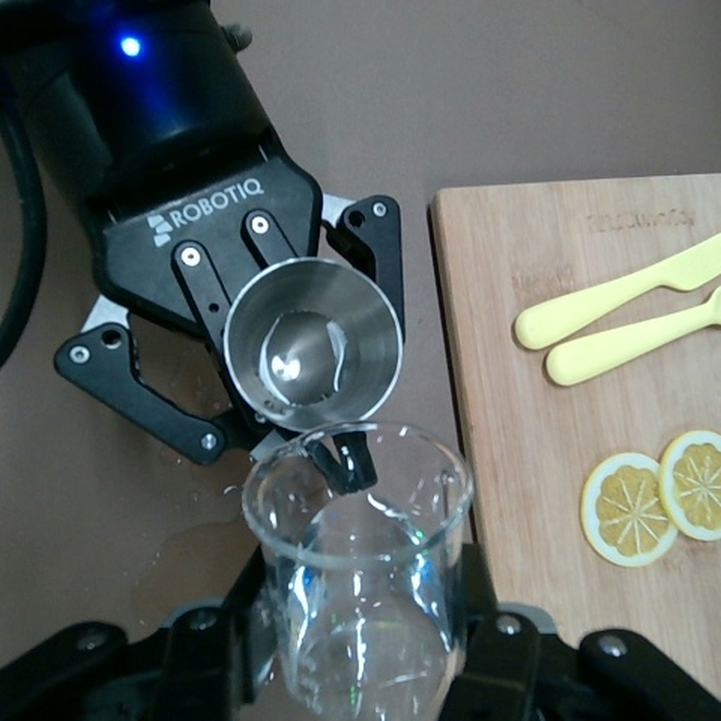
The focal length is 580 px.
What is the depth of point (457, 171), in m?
0.325
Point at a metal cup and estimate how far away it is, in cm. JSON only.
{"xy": [313, 331], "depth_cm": 17.8}
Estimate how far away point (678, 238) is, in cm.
32.9
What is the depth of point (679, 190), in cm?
33.3
